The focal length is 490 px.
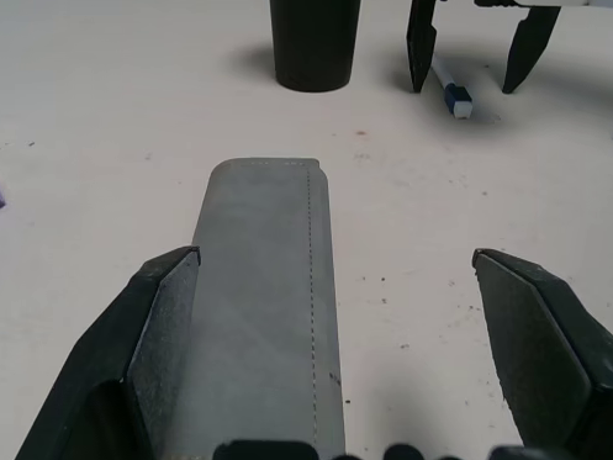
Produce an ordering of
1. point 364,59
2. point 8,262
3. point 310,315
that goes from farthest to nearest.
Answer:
point 364,59, point 8,262, point 310,315

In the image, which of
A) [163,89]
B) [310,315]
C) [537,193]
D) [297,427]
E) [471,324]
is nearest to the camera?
[297,427]

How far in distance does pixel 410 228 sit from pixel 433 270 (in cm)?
3.1

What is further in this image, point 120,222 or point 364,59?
point 364,59

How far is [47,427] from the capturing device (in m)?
0.066

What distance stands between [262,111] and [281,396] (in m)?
0.241

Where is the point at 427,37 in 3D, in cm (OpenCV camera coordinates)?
(8.7, -13.8, 34.5)

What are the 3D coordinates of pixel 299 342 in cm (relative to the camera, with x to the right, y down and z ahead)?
(-0.2, 3.7, 16.0)

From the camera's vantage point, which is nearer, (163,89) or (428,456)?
(428,456)

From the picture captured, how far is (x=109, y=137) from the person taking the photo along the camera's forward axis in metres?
0.310

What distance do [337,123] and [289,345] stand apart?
0.675 feet

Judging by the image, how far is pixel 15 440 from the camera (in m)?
0.154

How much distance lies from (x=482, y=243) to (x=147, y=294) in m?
0.181

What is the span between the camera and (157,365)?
0.088 m

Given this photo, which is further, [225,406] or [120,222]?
[120,222]

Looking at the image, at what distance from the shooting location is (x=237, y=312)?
16.8 centimetres

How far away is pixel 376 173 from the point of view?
0.282 metres

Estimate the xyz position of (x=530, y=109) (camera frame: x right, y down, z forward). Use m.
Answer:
(0.163, -0.088, 0.353)

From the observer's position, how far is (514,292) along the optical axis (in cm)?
10.2

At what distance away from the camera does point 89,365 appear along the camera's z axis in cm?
7.6

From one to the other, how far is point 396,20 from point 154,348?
0.517 m

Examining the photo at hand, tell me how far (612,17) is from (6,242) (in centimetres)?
61.5

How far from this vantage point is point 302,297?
174mm
